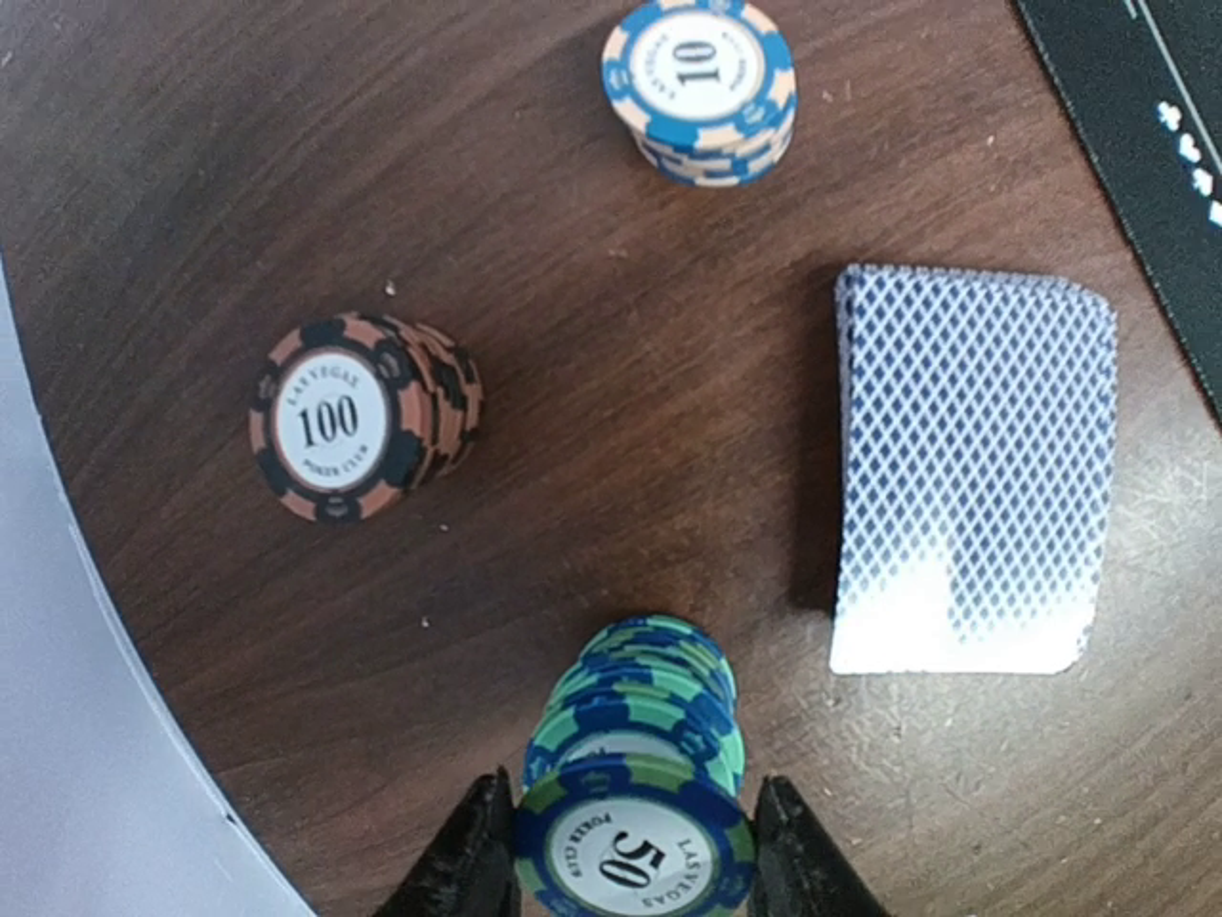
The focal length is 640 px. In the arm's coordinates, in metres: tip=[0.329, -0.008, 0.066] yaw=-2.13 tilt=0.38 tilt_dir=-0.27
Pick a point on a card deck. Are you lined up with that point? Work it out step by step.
Card deck: pixel (976, 467)
Going straight down, the gripper lands at: (634, 811)
Offset right in the picture ≈ 0.068 m
Offset up in the picture ≈ 0.053 m
Picture right, in the arm's axes = (cos(yaw), sin(yaw)) = (cos(-2.13), sin(-2.13)) = (-0.531, -0.848)
Picture up, in the arm's axes = (-sin(yaw), cos(yaw)) = (0.848, -0.531)
Move = offset right · picture right + offset up · picture up = 0.068 · (-0.531, -0.848) + 0.053 · (0.848, -0.531) = (0.009, -0.086) m
Goal = tip + move = (0.329, -0.008) + (0.009, -0.086) = (0.338, -0.094) m
Length of the move = √(0.009² + (-0.086)²) = 0.086 m
Lined up (within 0.02 m)? 0.086 ≥ 0.02, so no
